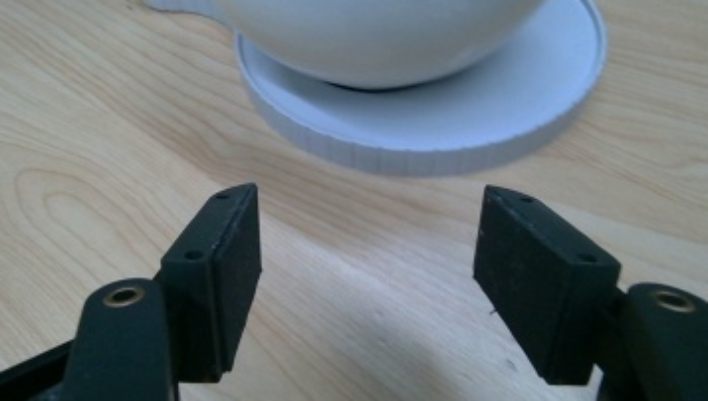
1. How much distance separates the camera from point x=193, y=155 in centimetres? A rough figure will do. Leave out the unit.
18
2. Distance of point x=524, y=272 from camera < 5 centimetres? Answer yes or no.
No.
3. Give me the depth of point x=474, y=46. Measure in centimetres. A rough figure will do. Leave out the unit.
14
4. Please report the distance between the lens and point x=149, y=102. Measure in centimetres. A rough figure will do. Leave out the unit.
20
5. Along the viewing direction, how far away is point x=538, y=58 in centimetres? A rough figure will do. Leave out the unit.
19
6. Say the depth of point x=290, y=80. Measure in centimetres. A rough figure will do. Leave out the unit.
18
